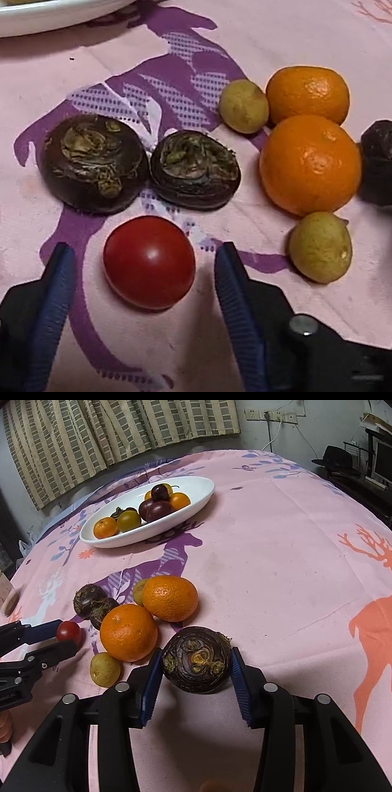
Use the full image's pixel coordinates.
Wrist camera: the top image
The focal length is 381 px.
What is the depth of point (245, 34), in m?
0.24
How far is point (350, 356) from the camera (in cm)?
6.1
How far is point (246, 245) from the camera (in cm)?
14.6
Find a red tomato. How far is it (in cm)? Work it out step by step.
Pixel: (149, 261)
Edge pixels: (128, 221), (171, 307)
Size in the image = sqrt((171 - 128)^2 + (307 - 221)^2) = 96 px
True size ≈ 3.1 cm
Distance from the camera = focal length * true size / size in the image = 381 * 3.1 / 96 = 12.3 cm
